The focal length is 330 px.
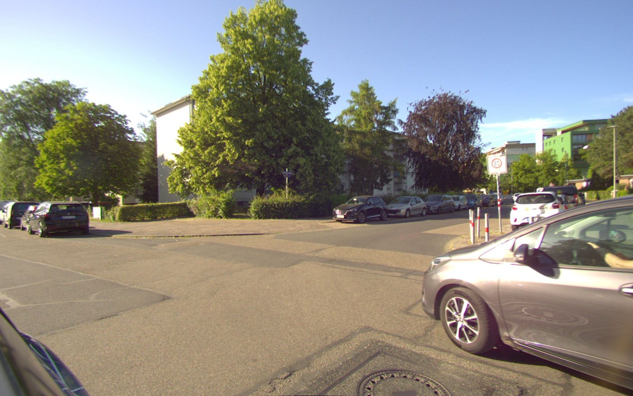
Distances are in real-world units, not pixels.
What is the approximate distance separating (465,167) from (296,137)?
139 ft

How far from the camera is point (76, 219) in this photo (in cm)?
1505

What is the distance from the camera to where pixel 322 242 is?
1098 centimetres

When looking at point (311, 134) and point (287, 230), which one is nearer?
point (287, 230)

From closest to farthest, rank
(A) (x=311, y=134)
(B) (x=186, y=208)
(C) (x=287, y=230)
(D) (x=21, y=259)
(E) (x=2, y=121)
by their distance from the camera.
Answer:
(D) (x=21, y=259), (C) (x=287, y=230), (B) (x=186, y=208), (A) (x=311, y=134), (E) (x=2, y=121)

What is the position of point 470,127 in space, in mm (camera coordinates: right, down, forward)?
(26133, -11138, 54180)

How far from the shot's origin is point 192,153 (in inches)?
951

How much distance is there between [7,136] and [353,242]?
6502cm

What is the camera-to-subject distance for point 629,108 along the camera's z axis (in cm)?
4169

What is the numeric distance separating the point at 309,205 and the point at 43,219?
45.2ft

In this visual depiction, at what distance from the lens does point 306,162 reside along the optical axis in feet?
74.2

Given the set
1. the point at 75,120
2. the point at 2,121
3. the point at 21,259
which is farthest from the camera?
the point at 2,121

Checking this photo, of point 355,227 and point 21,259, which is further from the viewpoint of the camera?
point 355,227

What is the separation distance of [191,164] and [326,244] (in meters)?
16.7

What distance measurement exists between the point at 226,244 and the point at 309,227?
230 inches

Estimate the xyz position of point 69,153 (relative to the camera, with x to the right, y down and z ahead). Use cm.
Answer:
(-2204, -380, 2996)

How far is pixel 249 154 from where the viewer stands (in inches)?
901

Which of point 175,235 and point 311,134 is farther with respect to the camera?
point 311,134

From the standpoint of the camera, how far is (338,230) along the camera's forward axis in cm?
1501

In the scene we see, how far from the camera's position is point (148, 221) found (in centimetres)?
2223

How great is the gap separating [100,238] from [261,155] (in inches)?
451

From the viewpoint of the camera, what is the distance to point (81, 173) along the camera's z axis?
29249mm

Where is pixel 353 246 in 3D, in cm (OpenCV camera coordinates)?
(126, 144, 985)
